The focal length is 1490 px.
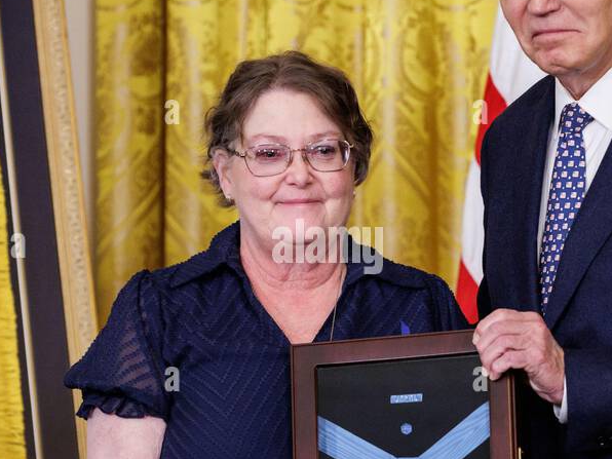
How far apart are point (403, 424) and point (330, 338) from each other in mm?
208

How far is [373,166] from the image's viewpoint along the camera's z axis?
3.88 m

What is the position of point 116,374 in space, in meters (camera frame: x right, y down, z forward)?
(-0.29, 0.22, 2.30)

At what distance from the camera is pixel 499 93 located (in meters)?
3.66

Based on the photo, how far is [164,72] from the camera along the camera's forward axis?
3914 millimetres

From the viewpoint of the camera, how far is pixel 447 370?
2.22m

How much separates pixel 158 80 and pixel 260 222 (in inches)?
64.2

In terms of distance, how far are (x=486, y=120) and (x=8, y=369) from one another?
129 cm

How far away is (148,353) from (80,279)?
1.10 metres

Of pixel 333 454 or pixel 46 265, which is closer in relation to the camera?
pixel 333 454

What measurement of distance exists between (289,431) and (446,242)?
170 centimetres

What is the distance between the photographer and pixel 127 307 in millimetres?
2370

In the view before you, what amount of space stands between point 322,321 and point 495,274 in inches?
14.0

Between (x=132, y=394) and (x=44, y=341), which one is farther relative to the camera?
(x=44, y=341)

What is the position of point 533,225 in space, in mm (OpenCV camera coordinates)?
(380, -7, 2486)

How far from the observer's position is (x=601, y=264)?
2347 mm

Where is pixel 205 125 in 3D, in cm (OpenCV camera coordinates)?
(-17, -17, 249)

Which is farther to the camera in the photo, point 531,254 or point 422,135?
point 422,135

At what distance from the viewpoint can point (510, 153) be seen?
2.67 m

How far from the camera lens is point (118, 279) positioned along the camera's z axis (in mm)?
3837

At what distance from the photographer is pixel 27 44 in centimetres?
345
